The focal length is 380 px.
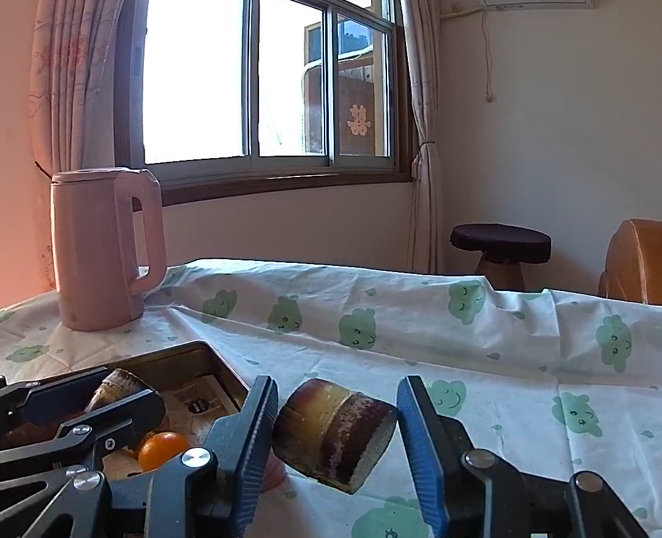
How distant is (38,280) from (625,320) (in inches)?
53.39

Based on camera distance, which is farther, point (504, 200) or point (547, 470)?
point (504, 200)

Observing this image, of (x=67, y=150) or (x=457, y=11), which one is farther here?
(x=457, y=11)

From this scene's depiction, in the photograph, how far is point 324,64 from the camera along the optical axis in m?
1.79

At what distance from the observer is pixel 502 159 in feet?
7.33

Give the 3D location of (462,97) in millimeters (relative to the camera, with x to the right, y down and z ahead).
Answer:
(908, -1201, 2315)

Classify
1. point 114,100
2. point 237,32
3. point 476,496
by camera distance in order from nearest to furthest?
1. point 476,496
2. point 114,100
3. point 237,32

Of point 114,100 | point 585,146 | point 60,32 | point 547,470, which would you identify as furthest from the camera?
point 585,146

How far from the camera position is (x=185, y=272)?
0.53 metres

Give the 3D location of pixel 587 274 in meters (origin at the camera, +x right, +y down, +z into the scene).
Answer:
(1.634, 0.012, 1.997)

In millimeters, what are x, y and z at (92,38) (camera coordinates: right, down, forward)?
(-709, -701, 799)

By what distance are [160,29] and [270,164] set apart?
789 mm

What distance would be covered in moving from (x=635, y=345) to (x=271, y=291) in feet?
1.43

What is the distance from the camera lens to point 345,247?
6.588 feet

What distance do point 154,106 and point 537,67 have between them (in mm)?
2224

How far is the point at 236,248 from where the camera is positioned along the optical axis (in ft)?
4.90

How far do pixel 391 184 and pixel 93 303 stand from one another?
78.54 inches

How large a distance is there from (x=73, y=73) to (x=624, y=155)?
2662 mm

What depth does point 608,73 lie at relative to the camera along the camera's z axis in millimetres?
1606

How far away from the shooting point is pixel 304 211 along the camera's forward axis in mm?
1749

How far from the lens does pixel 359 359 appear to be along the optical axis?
0.38 metres

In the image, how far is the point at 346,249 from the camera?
6.593 ft

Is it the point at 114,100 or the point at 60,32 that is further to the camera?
the point at 114,100
